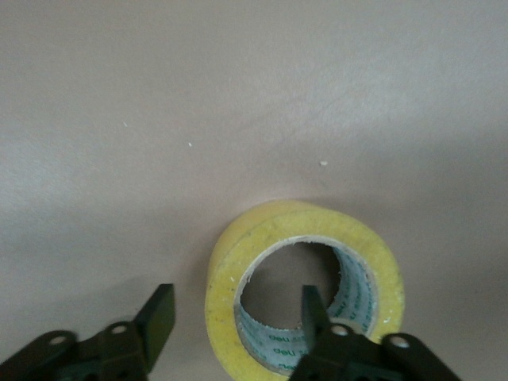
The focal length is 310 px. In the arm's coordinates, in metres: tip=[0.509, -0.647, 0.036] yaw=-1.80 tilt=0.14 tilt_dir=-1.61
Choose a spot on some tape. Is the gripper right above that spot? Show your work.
Tape: pixel (255, 351)
Where the gripper would land: (237, 310)
Gap right in the image ≈ 0.010 m
Gap up in the image ≈ -0.023 m
Image right, in the arm's axes = (cos(yaw), sin(yaw)) = (cos(-1.80), sin(-1.80)) = (-0.227, -0.974)
Image up, in the arm's axes = (-sin(yaw), cos(yaw)) = (0.974, -0.227)
Move = gap right × image right + gap up × image up = 0.010 × (-0.227, -0.974) + (-0.023) × (0.974, -0.227) = (-0.025, -0.005) m
Goal = tip + move = (0.509, -0.647) + (-0.025, -0.005) = (0.484, -0.652) m
Length of the move = √((-0.025)² + (-0.005)²) = 0.025 m
Lined up (within 0.02 m)? 0.025 ≥ 0.02, so no
